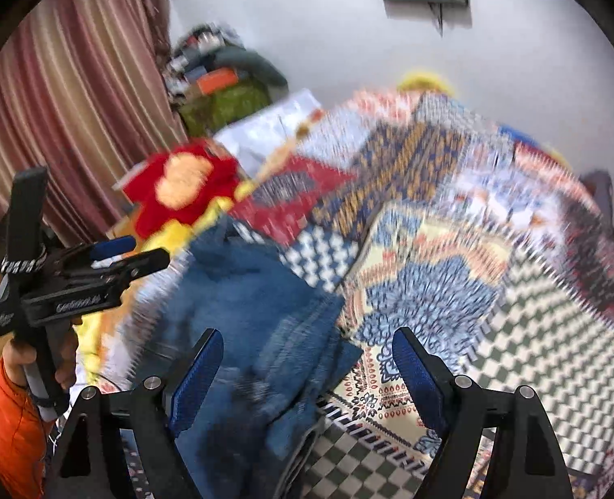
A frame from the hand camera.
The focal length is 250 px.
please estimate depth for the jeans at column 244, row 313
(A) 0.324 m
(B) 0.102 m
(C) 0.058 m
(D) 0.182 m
D
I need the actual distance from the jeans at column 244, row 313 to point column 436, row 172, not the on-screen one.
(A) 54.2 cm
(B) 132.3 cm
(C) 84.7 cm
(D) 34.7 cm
D
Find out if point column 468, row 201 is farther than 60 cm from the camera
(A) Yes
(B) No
B
